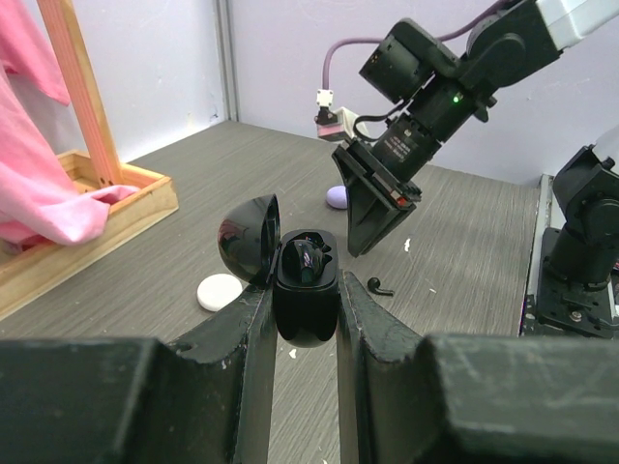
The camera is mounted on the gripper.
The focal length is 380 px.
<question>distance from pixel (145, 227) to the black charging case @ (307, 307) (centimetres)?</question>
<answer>~48.8 cm</answer>
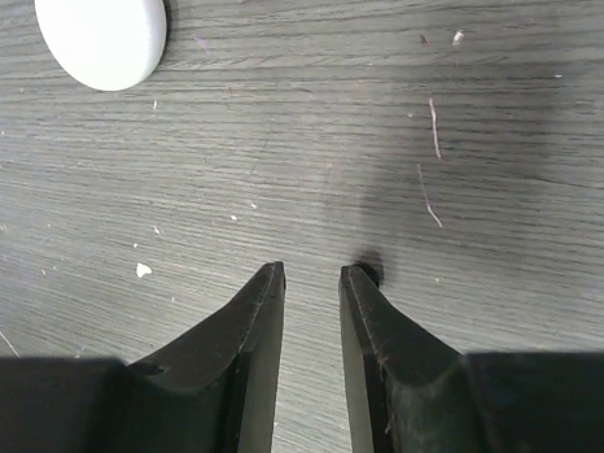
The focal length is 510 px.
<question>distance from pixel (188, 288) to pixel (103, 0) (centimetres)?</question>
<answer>~11.9 cm</answer>
